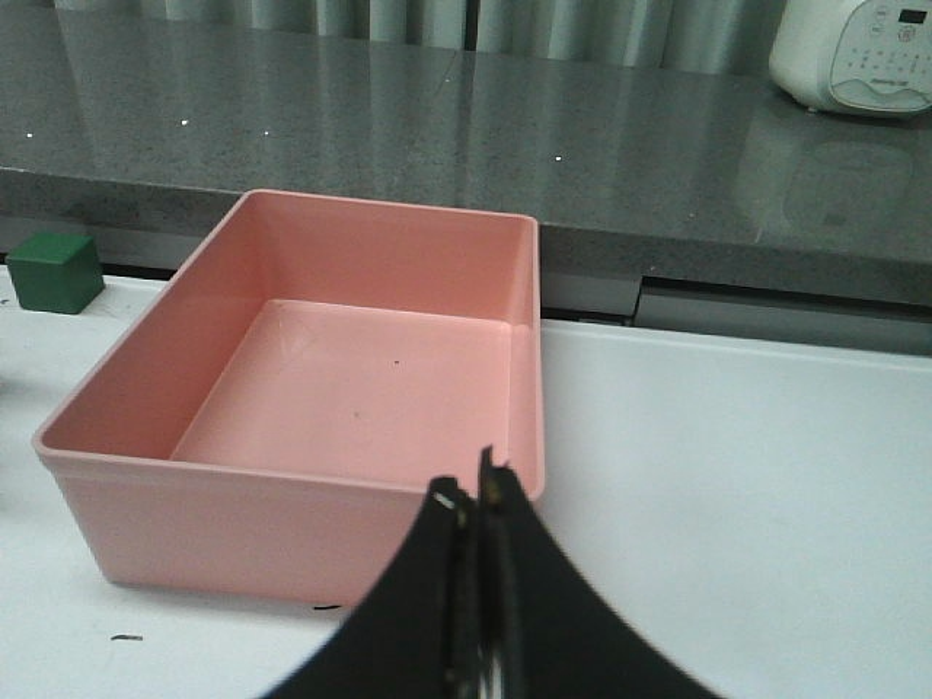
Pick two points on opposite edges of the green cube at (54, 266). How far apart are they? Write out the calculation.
True size ≈ 6.4 cm
Edges: (51, 310), (57, 233)
Size in the image = sqrt((57 - 51)^2 + (310 - 233)^2) = 77 px
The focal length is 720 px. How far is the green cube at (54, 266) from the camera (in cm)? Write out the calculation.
Depth = focal length * true size / size in the image = 720 * 6.4 / 77 = 59.8 cm
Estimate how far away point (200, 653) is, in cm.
36.1
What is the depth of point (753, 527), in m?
0.456
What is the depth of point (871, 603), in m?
0.414
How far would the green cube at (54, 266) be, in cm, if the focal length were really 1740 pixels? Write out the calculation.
Depth = focal length * true size / size in the image = 1740 * 6.4 / 77 = 144.6 cm
